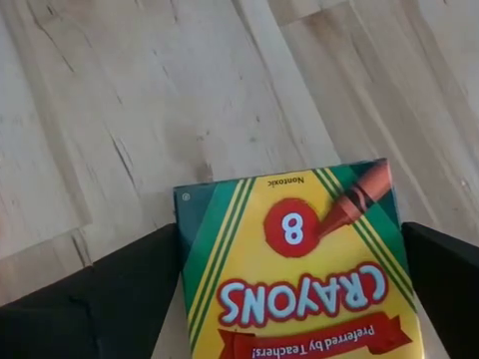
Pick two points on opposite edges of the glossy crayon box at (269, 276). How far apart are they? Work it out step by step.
Physical span ≈ 6.3 cm
Edge pixels: (184, 288), (405, 258)
Span in pixels = sqrt((405 - 184)^2 + (288 - 258)^2) = 223 px
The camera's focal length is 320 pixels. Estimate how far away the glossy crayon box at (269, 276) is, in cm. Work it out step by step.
Distance from the camera = focal length * physical span / span in pixels = 320 * 6.3 / 223 = 9.0 cm
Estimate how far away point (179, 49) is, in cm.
11.0
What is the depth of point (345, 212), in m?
0.092
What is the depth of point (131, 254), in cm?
7.9
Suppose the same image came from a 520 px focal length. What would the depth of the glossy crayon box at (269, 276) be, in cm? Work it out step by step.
Distance from the camera = focal length * physical span / span in pixels = 520 * 6.3 / 223 = 14.7 cm
